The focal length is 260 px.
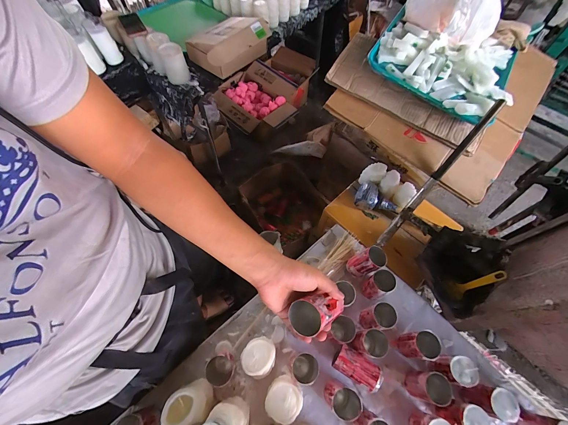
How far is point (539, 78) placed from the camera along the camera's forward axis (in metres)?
0.754

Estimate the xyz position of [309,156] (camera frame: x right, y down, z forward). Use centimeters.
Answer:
(13.7, -30.1, 139.9)

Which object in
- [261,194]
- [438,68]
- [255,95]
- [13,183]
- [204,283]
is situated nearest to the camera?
[13,183]

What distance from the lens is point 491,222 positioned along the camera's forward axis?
60.40 inches

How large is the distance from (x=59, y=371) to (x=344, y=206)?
712 mm

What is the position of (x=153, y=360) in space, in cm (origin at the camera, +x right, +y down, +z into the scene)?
(-20.8, 23.7, 41.5)

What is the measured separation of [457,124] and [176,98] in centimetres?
92.8

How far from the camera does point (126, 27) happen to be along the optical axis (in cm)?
94.3

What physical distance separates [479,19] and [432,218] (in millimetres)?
530

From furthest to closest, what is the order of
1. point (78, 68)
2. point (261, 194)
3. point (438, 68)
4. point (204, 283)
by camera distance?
1. point (261, 194)
2. point (204, 283)
3. point (438, 68)
4. point (78, 68)

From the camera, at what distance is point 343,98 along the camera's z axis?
2.245 feet

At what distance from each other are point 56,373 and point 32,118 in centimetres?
25.8

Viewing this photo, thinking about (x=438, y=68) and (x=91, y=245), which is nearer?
(x=91, y=245)

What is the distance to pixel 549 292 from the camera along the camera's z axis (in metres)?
0.409

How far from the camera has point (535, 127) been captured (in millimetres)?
1811

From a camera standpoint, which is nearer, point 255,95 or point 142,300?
point 142,300

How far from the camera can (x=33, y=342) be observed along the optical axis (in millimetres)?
214

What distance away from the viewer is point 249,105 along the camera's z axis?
5.320ft

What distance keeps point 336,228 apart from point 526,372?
1.673ft

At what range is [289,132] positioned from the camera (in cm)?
173.9

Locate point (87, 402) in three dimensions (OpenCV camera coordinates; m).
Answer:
(-0.277, 0.268, 0.366)

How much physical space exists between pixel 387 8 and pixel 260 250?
2.349 meters

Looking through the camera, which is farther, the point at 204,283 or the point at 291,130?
the point at 291,130
